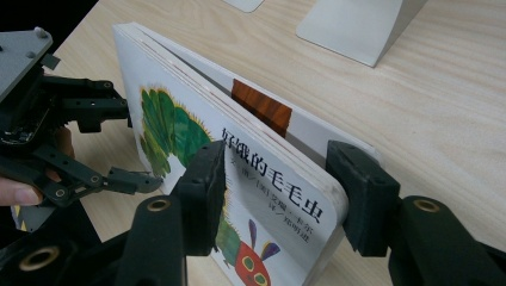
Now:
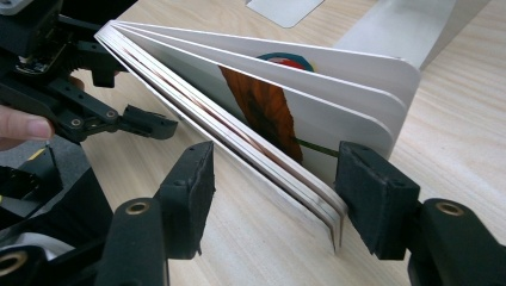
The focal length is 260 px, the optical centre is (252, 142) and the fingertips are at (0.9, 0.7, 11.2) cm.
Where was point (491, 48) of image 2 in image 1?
[464, 11]
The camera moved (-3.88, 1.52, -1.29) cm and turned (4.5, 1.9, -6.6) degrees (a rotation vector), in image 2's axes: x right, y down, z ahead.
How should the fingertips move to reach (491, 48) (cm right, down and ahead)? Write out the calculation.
Match in image 1: (464, 11)
Lens distortion: small
Corrected for the turn = (464, 11) rotated by (-4.5, -1.9, 6.6) degrees = (455, 62)
Parallax in x = 455 - 491 = -36 px
Pixels from centre = 455 - 252 = 203 px
Depth = (focal length × move right - pixels from centre × move ahead) / parallax = (260 × (-3.88) - 203 × (-1.29)) / (-36) = (-1008.8 - (-261.87)) / (-36) = -746.93 / (-36) = 20.7 cm
Right of the camera = (x - centre x) × depth / focal length = (491 - 252) × 20.7 / 260 = 19.0 cm
Down from the camera = (y - centre y) × depth / focal length = (48 - 142) × 20.7 / 260 = -7.5 cm
From the fingertips = (right, down, depth) - fingertips = (19.0, -7.5, 20.7) - (0.9, 0.7, 11.2) = (18.1, -8.2, 9.5) cm
If I closed now, would that point be between the fingertips? no
